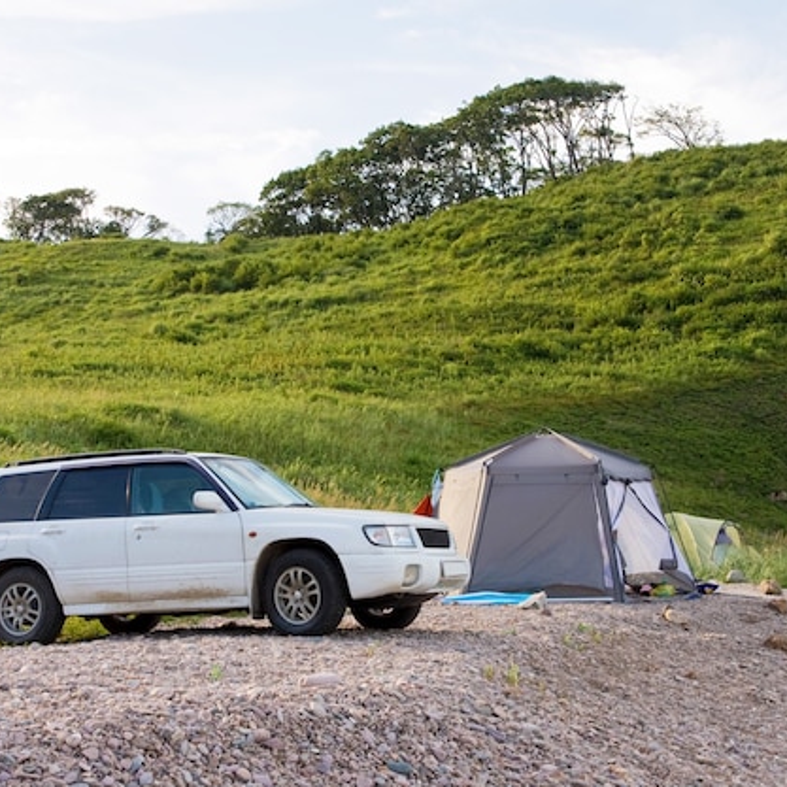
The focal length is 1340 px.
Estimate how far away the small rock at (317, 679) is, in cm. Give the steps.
Endpoints: (300, 680), (339, 678)
Real span: about 25.2 cm
Span in pixels = sqrt((339 - 300)^2 + (680 - 678)^2) = 39 px
Depth = focal length * real span / span in pixels = 1340 * 25.2 / 39 = 865.8 cm
